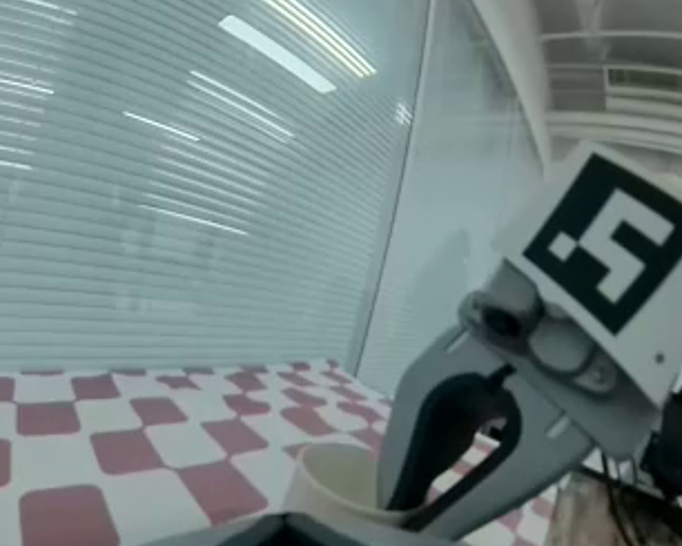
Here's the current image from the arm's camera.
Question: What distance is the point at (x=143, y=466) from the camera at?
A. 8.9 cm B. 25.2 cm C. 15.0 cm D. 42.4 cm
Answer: B

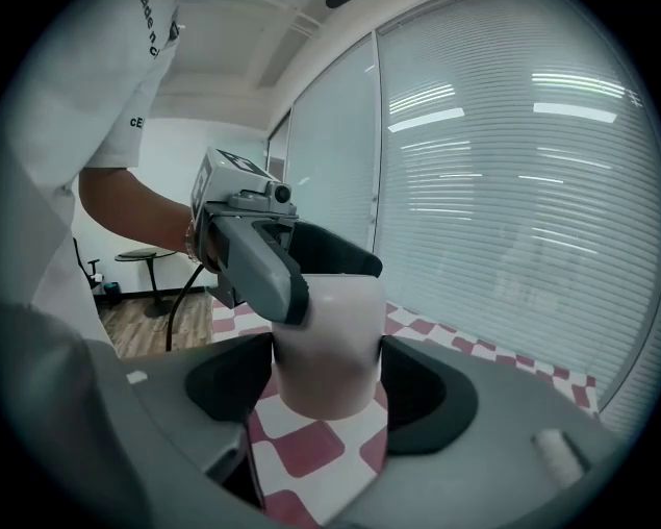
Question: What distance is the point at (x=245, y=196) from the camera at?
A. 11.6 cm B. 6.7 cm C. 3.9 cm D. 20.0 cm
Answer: A

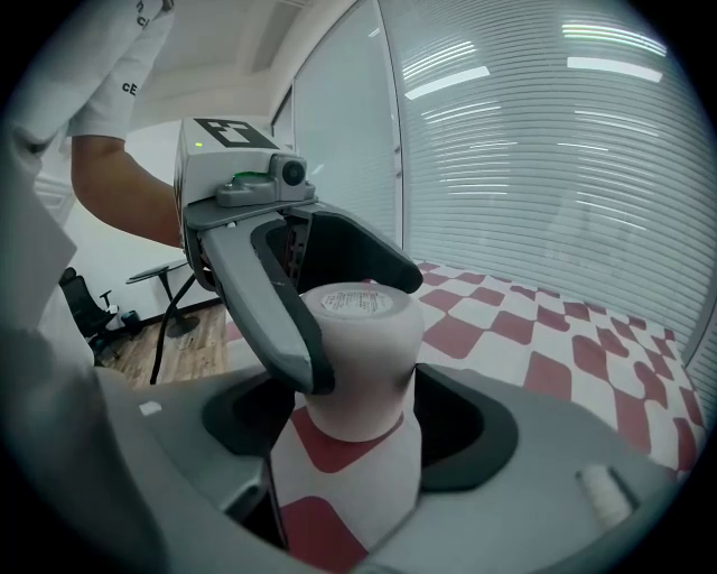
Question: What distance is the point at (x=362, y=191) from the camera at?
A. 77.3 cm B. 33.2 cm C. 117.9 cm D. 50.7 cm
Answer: A

